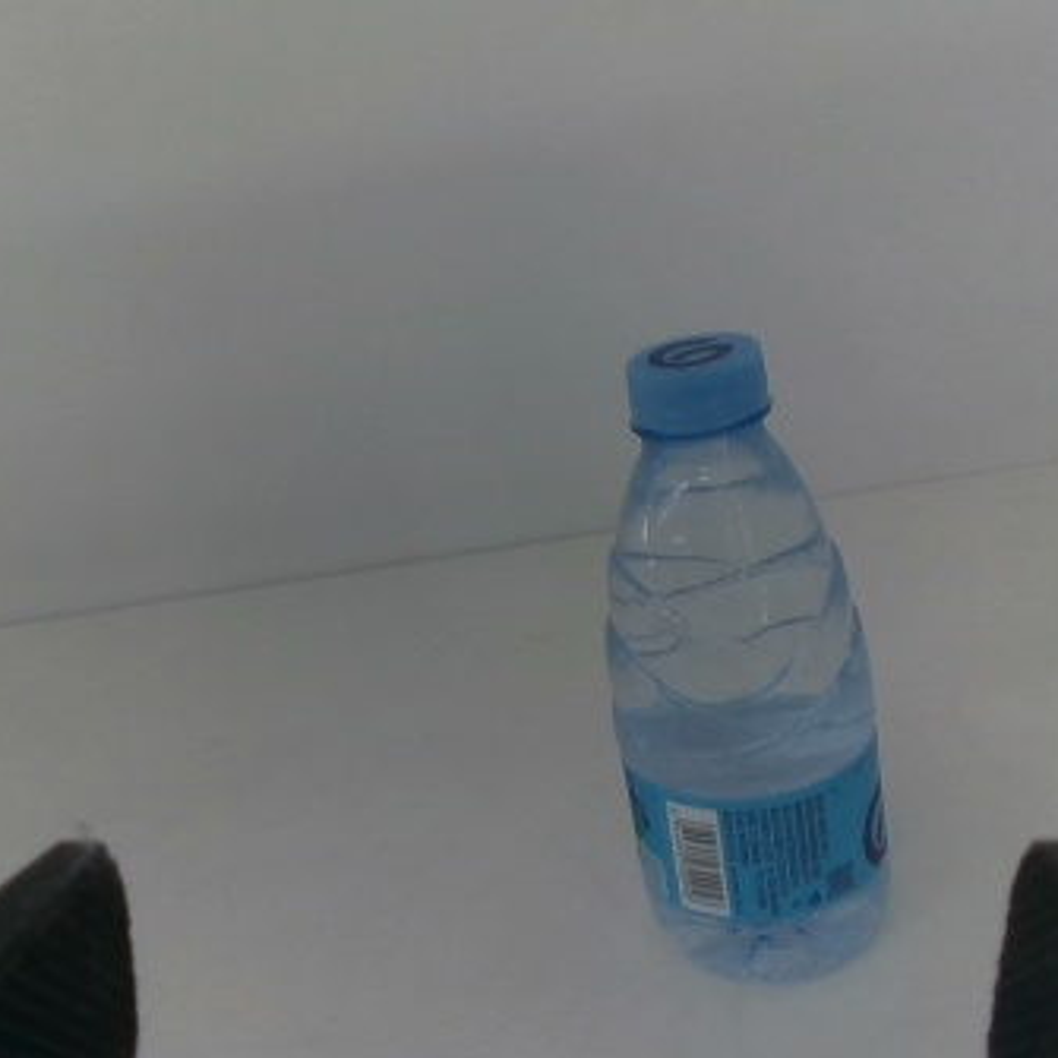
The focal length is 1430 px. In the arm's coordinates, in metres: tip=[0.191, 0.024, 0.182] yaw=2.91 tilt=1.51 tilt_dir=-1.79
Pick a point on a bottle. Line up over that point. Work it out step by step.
Bottle: pixel (737, 649)
Spot straight below the gripper: below the picture
Error right in the picture ≈ 0.036 m
Error up in the picture ≈ 0.199 m
Picture right, in the arm's axes = (cos(yaw), sin(yaw)) = (cos(2.91), sin(2.91)) = (-0.973, 0.230)
Picture up, in the arm's axes = (-sin(yaw), cos(yaw)) = (-0.230, -0.973)
Move = error right × picture right + error up × picture up = 0.036 × (-0.973, 0.230) + 0.199 × (-0.230, -0.973) = (-0.081, -0.185) m
Goal = tip + move = (0.191, 0.024) + (-0.081, -0.185) = (0.110, -0.161) m
Distance to move = √((-0.081)² + (-0.185)²) = 0.202 m
Lined up to begin with (within 0.02 m)? 0.202 ≥ 0.02, so no
